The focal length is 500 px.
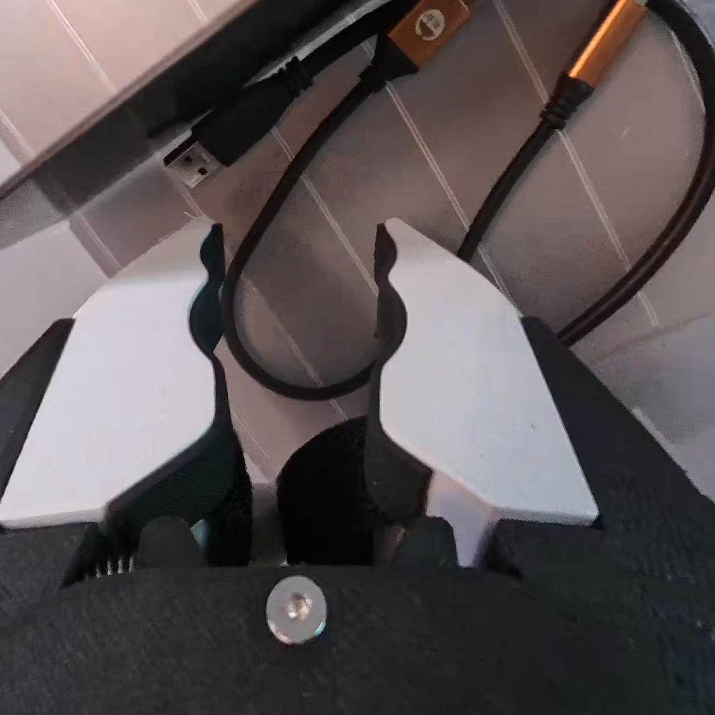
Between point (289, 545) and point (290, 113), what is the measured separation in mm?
113

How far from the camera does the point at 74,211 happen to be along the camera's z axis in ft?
0.475

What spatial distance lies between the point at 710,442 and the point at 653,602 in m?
0.100

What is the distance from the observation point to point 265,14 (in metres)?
0.069

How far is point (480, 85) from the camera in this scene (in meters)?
0.133

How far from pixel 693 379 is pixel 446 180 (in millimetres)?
91

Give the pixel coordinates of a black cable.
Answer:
[702, 181]

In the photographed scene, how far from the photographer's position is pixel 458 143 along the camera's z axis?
14.0cm

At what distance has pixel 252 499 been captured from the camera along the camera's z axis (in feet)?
0.419

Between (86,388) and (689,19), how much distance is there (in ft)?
0.522

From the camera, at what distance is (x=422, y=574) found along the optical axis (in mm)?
58

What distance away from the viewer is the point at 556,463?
0.074 m

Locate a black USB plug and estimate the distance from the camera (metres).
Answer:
(215, 143), 0.128 metres

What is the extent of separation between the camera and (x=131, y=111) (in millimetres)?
73

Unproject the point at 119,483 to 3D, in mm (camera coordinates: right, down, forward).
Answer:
(-31, 16, 66)

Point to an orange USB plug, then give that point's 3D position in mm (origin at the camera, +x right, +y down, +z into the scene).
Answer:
[436, 25], at (19, -82, 114)

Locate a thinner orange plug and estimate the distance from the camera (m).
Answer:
(605,39), 0.118 m

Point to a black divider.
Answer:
[271, 2]

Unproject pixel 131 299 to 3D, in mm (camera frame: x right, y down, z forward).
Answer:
(-44, -11, 92)
